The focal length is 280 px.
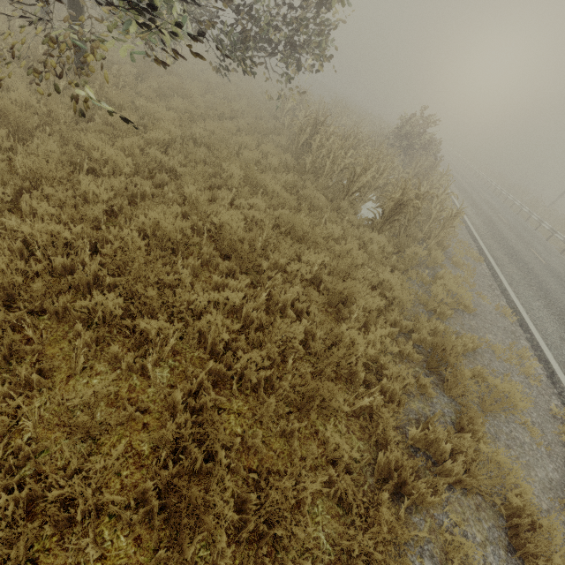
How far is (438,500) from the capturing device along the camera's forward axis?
9.46 feet

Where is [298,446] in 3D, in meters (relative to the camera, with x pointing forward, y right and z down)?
(3.25, 0.19, 1.88)

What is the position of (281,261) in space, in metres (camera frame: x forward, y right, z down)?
(5.28, -0.02, -0.39)

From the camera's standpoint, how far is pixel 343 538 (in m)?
2.57

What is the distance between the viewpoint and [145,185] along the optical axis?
5.46 m

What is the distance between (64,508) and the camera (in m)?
2.21

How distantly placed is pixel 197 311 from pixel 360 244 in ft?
15.9

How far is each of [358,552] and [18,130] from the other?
8.38 m

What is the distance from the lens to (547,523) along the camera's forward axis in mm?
2947

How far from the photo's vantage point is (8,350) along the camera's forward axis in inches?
108

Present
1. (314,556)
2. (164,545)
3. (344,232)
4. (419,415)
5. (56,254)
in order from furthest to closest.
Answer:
(344,232), (419,415), (56,254), (314,556), (164,545)

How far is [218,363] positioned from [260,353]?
2.00 ft

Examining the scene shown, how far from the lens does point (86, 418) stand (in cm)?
233

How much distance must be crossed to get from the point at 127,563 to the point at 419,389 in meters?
4.06

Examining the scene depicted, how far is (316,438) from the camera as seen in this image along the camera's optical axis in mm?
3393

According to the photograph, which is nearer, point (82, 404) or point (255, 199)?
point (82, 404)

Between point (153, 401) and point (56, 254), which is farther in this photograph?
point (56, 254)

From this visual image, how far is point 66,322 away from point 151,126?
5.77 metres

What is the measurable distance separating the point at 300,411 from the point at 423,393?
2.10m

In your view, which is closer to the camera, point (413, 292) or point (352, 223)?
point (413, 292)

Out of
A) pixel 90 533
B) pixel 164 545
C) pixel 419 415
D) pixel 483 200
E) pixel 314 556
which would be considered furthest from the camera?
pixel 483 200

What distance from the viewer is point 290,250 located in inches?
226
